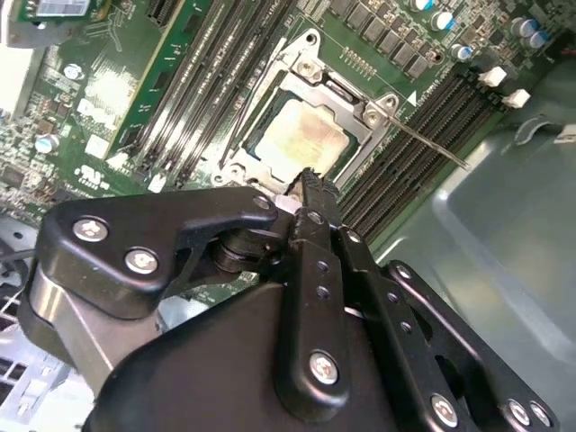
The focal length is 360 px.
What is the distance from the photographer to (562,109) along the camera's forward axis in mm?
180

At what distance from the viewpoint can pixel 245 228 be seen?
0.105 m

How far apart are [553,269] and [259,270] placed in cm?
12.6

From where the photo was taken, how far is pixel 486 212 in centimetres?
19.2

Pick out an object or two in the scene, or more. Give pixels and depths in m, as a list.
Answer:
- thin locking lever (432, 146): 0.213 m

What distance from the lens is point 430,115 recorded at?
0.204 meters

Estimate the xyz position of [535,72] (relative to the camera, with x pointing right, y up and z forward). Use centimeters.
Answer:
(13.9, 7.9, 19.6)

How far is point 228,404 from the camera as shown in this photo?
0.185 feet

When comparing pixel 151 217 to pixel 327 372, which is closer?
pixel 327 372

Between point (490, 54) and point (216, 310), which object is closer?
point (216, 310)

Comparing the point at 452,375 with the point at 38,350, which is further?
the point at 38,350

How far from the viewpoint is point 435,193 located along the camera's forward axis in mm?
230

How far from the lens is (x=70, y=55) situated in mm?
179

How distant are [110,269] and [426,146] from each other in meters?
0.195

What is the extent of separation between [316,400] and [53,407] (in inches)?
7.90

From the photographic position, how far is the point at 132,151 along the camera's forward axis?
0.196 meters

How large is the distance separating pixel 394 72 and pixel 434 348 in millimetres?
148

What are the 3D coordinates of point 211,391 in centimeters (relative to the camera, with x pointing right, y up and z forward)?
(-1.2, -2.8, 5.7)
